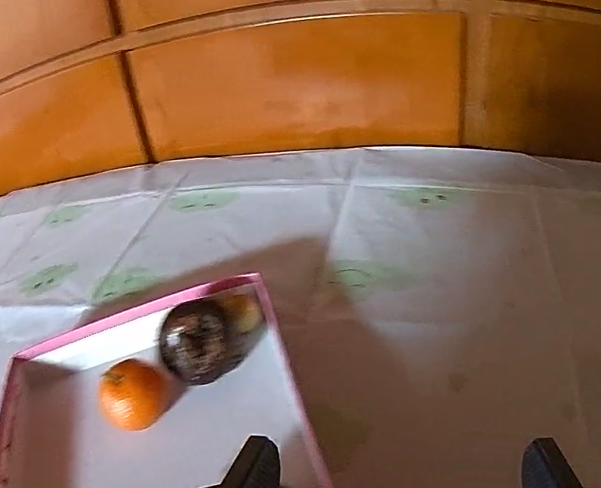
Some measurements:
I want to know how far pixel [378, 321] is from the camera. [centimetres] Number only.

28.1

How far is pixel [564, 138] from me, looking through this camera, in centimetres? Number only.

43.4

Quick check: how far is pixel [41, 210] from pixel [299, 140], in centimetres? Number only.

33.0

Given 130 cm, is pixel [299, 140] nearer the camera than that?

Yes

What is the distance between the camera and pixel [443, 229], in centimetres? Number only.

34.8

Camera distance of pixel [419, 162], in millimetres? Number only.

442

